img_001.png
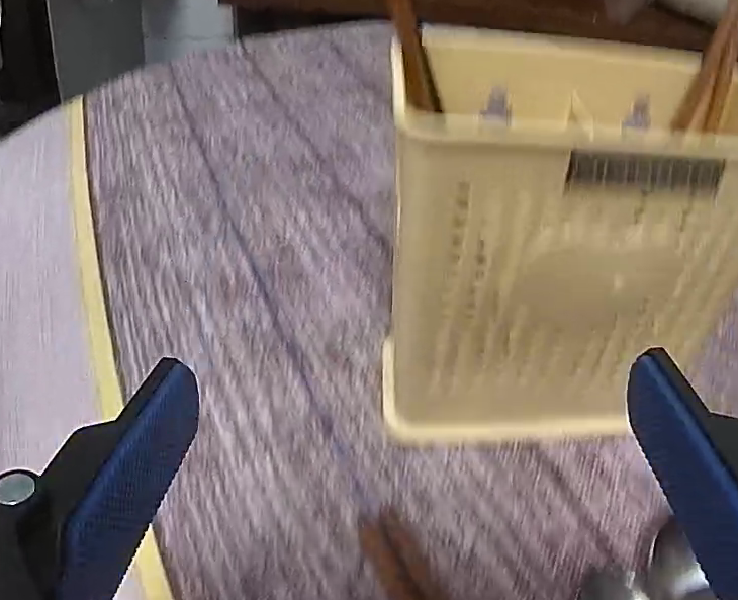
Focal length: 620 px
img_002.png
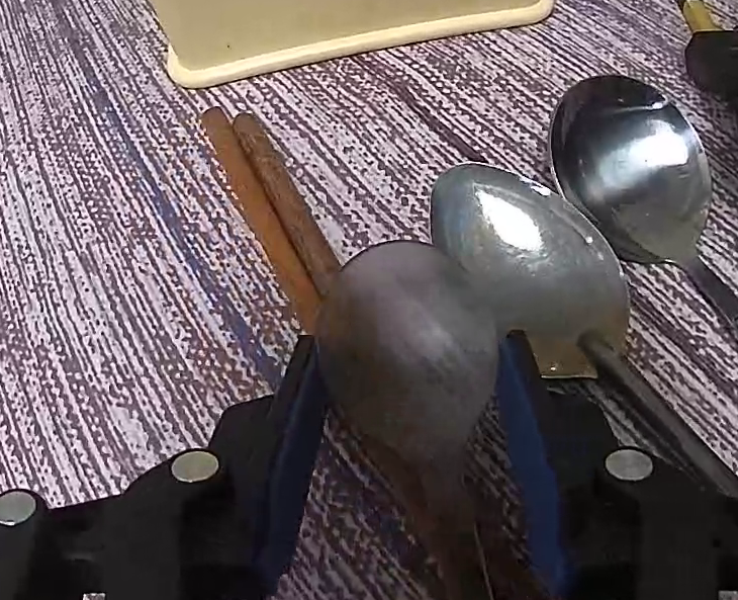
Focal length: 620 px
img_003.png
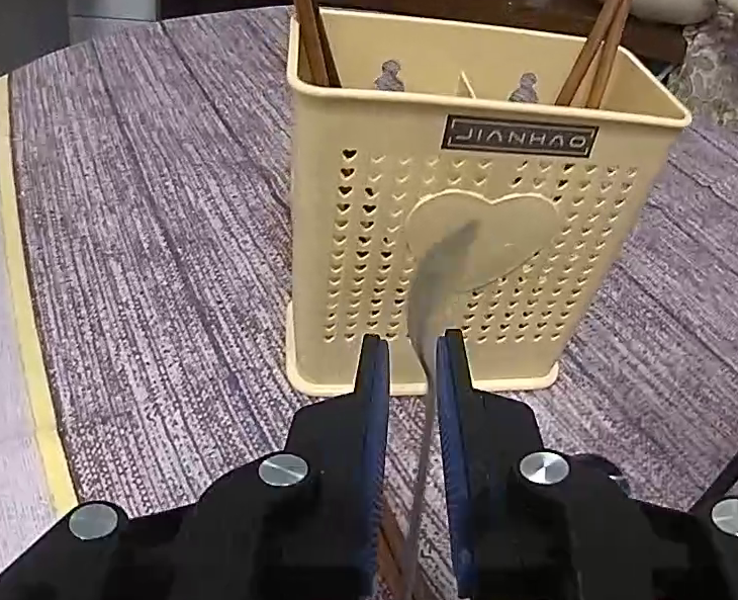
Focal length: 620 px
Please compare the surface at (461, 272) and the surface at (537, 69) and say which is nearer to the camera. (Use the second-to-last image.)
The surface at (461, 272)

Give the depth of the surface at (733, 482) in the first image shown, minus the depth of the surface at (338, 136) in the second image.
-9cm

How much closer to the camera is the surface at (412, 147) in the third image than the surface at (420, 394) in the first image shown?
6cm

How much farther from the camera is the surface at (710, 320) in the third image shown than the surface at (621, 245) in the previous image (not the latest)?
21cm

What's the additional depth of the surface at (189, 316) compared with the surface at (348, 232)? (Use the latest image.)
9cm

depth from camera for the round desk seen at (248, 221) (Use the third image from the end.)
37cm

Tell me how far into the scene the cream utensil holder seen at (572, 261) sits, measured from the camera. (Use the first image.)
19cm

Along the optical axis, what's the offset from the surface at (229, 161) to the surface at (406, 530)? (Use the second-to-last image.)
-5cm

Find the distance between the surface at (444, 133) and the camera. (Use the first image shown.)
16cm

